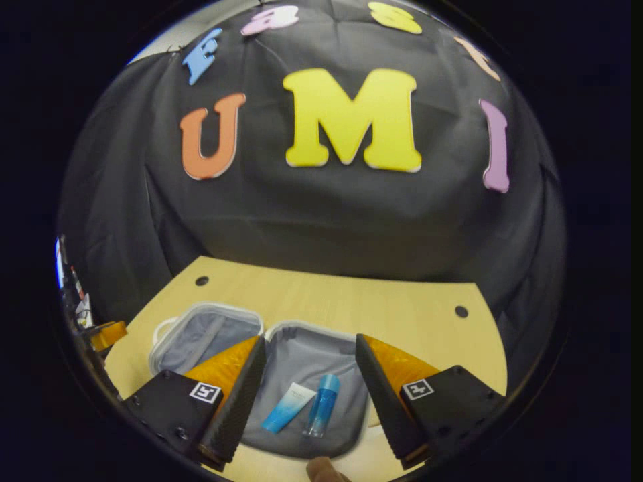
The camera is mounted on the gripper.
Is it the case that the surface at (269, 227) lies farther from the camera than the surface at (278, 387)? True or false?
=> True.
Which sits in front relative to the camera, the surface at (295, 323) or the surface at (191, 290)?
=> The surface at (295, 323).
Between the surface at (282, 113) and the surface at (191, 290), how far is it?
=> ~633 millimeters.
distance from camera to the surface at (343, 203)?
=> ~592 millimeters.
